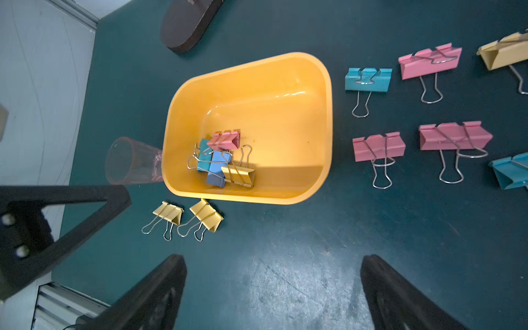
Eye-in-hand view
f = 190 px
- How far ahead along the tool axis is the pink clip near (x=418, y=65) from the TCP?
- About 17.7 centimetres, forward only.
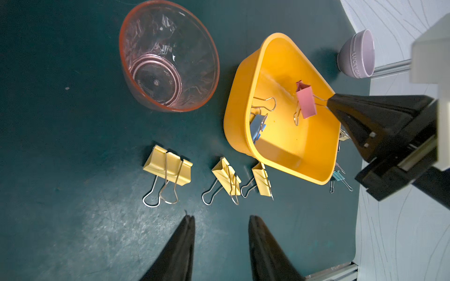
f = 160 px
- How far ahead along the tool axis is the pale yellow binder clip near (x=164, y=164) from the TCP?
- About 7.9 centimetres, forward only.
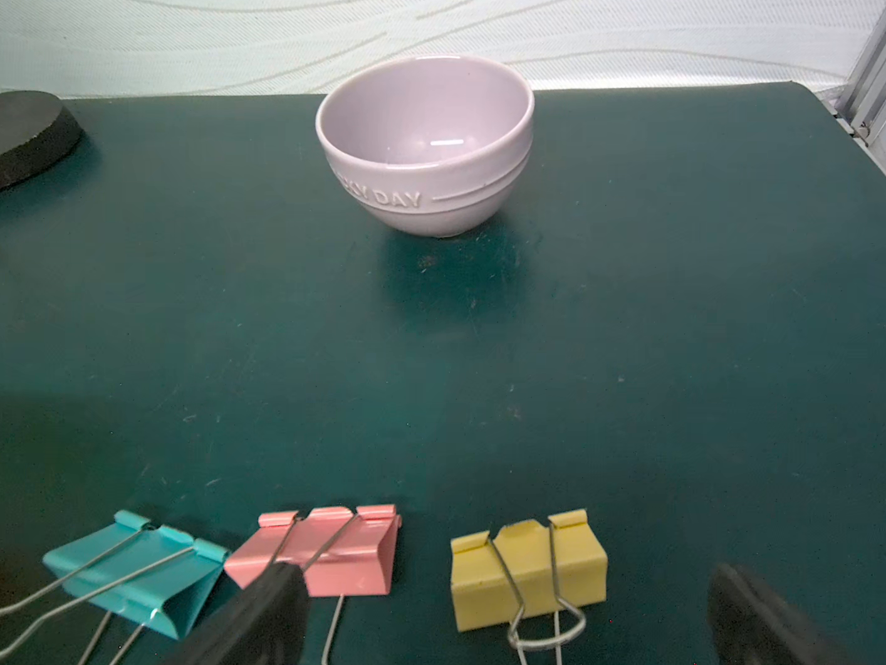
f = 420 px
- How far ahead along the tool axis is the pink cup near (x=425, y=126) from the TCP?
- About 24.3 centimetres, forward only.
